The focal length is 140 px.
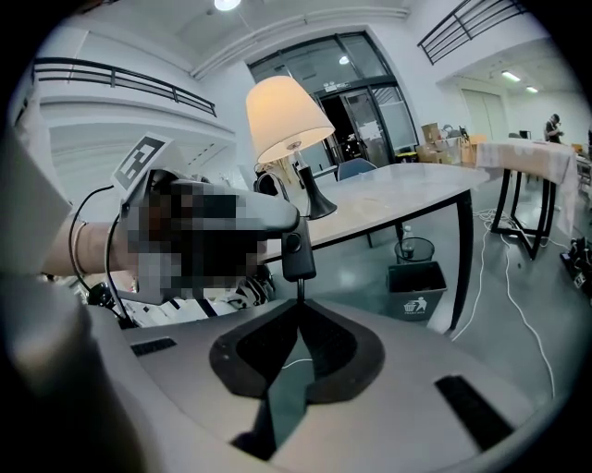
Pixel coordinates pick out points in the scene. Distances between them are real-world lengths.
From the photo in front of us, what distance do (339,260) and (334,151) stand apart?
2.818 m

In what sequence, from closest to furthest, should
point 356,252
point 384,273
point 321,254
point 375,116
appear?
point 384,273 → point 356,252 → point 321,254 → point 375,116

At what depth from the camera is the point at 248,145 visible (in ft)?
10.097

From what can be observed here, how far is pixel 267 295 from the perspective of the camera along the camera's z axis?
1.099 metres

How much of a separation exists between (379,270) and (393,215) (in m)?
0.959

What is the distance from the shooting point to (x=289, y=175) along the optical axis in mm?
3055

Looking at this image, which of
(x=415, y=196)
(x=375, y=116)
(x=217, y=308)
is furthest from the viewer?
(x=375, y=116)

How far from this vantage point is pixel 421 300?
471 mm

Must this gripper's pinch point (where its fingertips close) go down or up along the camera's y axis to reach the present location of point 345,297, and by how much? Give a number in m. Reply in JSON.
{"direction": "down", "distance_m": 0.411}

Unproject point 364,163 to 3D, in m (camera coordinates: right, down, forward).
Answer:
(0.709, -0.755, 1.353)

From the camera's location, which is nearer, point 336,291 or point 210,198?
point 210,198

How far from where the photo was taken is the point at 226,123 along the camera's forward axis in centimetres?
273.5

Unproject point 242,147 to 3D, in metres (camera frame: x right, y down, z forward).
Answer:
(-1.436, -2.166, 3.103)

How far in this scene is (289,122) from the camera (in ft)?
0.782

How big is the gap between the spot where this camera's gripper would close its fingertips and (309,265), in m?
0.031

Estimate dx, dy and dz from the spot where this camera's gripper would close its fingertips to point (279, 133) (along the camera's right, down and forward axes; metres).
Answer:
(-0.032, -0.251, 0.139)

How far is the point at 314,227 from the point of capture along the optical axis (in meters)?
0.322

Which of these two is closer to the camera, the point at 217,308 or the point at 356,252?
the point at 217,308

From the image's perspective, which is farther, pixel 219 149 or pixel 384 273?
pixel 219 149

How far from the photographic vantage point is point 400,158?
9.625 ft

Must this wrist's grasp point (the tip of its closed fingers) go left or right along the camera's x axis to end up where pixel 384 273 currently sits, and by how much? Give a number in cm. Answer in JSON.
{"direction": "right", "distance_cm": 65.1}

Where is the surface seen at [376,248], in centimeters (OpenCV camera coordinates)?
(73.5, 15.6, 123.1)

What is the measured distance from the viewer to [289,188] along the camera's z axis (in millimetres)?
3214

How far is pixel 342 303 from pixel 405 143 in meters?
4.329

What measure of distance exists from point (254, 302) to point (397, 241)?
1347 millimetres

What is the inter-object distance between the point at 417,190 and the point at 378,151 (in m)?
3.827

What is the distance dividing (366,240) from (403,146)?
3.514 metres
